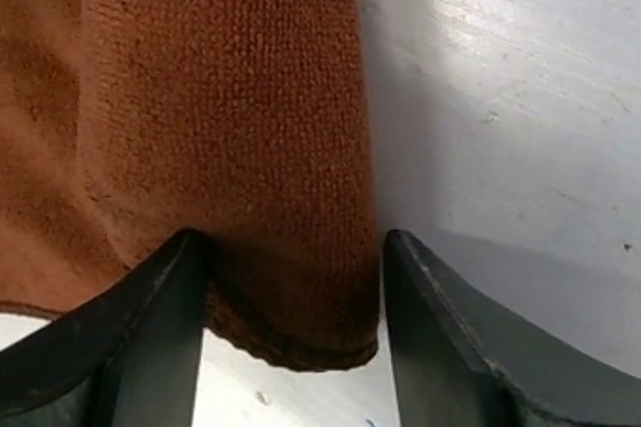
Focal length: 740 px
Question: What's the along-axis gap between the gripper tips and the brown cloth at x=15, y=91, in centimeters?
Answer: That'd be 4.2 cm.

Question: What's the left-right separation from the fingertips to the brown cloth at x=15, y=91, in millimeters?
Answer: 66 mm to the left, approximately.

